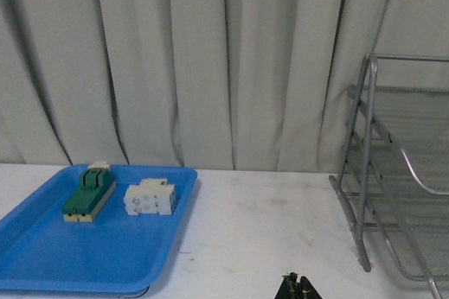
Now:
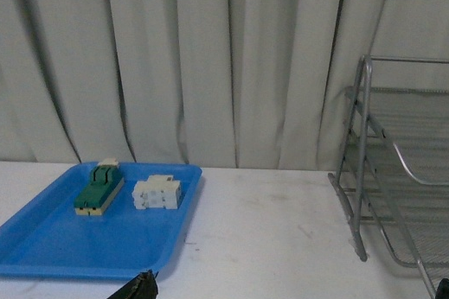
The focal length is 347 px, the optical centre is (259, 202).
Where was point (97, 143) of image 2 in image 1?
[88, 144]
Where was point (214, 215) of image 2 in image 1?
[209, 221]
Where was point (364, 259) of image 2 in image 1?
[368, 270]
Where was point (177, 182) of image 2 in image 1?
[171, 187]
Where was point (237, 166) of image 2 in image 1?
[234, 168]
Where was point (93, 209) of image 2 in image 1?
[83, 215]
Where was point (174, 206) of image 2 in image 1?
[168, 212]
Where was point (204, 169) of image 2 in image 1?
[200, 172]
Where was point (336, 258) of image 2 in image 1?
[339, 269]
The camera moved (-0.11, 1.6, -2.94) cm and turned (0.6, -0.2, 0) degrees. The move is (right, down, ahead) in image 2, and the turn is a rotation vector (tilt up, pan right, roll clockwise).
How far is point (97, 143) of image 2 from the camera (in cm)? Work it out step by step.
In image 1: (88, 144)
Lens distortion: small
With the camera's turn undone = (88, 144) rotated by (-0.6, 0.2, 0) degrees = (90, 148)
Disparity in x = 90 − 97 = -7 px, too small to triangulate
Depth by eye ≈ 74.1 cm
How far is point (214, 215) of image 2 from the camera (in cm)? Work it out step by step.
In image 1: (209, 221)
Lens distortion: small
With the camera's turn undone = (209, 221) rotated by (-0.6, 0.2, 0) degrees = (210, 225)
Disparity in y = 225 − 215 = 10 px
Pixels from centre = 225 − 202 = 23 px
Depth = (focal length × move down − pixels from centre × move ahead) / disparity = (347 × 1.6 − 23 × (-2.94)) / 10 = (555.2 − (-67.62)) / 10 = 622.82 / 10 = 62.3 cm
